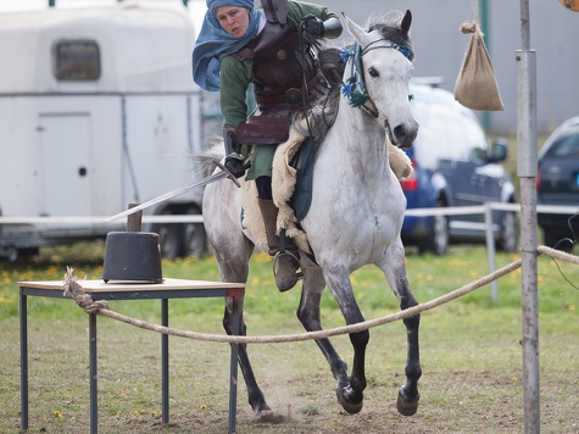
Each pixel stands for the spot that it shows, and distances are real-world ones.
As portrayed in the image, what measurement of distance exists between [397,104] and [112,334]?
10.9 m

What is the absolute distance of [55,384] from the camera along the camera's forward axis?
18.9m

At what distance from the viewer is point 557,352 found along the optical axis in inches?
856

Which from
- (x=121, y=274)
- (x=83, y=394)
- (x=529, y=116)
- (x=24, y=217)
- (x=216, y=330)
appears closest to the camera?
(x=529, y=116)

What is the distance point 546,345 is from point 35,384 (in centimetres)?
567

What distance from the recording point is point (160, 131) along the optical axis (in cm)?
3617

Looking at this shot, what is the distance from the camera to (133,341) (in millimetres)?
23749

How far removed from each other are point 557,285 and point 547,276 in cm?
199

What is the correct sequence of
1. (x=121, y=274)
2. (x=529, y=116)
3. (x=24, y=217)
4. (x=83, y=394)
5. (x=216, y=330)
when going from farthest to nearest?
(x=24, y=217)
(x=216, y=330)
(x=83, y=394)
(x=121, y=274)
(x=529, y=116)

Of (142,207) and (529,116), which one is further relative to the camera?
(142,207)

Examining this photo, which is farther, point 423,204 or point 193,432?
point 423,204

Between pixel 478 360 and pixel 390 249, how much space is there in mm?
5589

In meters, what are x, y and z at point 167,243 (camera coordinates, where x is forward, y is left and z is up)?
(36.53, 1.73, -0.37)

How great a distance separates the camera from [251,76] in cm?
1624

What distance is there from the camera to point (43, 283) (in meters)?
15.3

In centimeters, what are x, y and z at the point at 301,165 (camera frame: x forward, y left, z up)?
(1566, -7, 32)

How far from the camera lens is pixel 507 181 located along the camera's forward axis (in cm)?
4126

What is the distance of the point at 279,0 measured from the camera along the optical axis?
52.8ft

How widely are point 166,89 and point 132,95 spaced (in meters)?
0.76

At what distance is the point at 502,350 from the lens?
870 inches

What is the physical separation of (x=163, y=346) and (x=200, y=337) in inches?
79.6

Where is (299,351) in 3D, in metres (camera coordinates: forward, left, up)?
(22.50, -0.09, -1.18)

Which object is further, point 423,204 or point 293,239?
point 423,204
